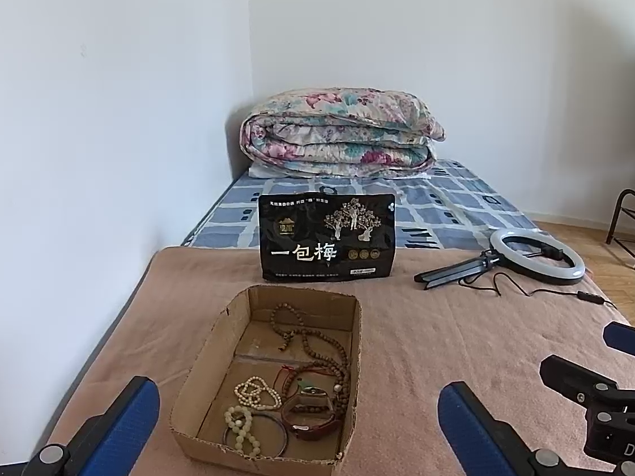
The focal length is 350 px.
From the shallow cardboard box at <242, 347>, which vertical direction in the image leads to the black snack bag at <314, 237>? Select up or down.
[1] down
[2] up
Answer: 2
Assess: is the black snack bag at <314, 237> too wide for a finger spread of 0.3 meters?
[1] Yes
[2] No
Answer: 2
